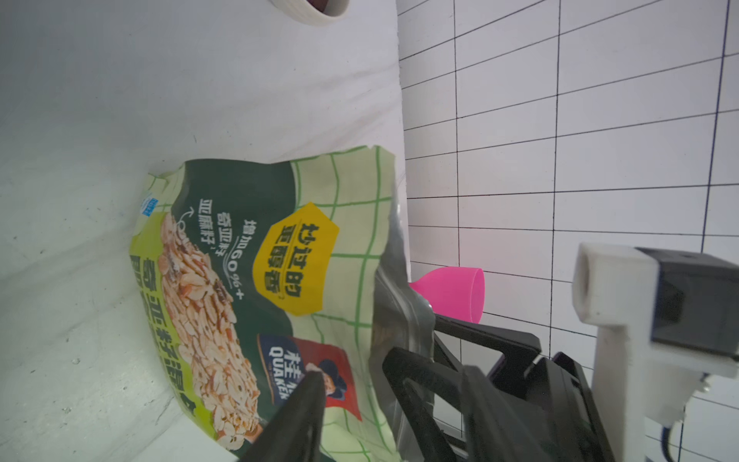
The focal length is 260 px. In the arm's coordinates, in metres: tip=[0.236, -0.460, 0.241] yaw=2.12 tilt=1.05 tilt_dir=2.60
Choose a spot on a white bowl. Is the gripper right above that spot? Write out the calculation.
White bowl: at (327, 18)
Spot straight below the gripper: (337, 360)
Offset right in the image ≈ 0.129 m (measured in the arm's xy plane; from this camera angle, the point appears left of the landing spot)
Offset up in the image ≈ 0.249 m
Image right, in the arm's axes = (cos(yaw), sin(yaw)) = (cos(2.12), sin(2.12)) = (-0.522, 0.853)
Image up, in the arm's axes = (-sin(yaw), cos(yaw)) = (-0.853, -0.522)
Move = offset right * image right + offset up * image up = 0.129 * (-0.522, 0.853) + 0.249 * (-0.853, -0.522) = (-0.280, -0.020) m
New position = tip + move = (0.236, -0.460) + (-0.280, -0.020) = (-0.044, -0.480) m
Length of the move = sqrt((-0.280)^2 + (-0.020)^2) = 0.281 m
Lined up (within 0.02 m)? 0.281 >= 0.02, so no
